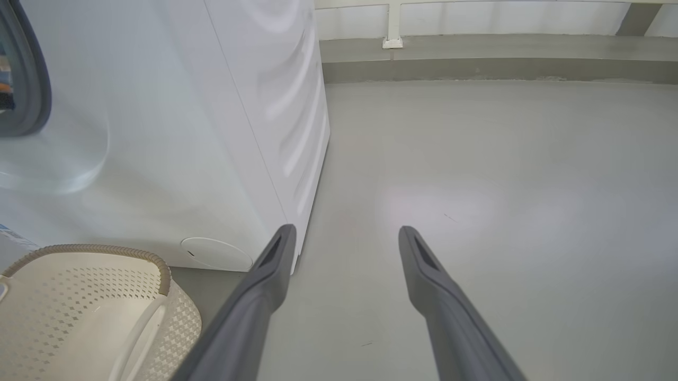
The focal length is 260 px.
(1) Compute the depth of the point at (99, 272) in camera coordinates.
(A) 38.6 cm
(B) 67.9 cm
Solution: A
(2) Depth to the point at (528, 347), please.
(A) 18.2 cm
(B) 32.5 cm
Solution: B
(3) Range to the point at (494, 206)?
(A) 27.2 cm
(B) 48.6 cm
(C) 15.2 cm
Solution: B
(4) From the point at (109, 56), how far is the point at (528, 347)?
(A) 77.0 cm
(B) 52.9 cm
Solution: B
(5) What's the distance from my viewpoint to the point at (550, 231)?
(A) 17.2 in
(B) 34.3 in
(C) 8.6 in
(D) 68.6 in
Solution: A
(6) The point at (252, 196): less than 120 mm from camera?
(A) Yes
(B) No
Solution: B
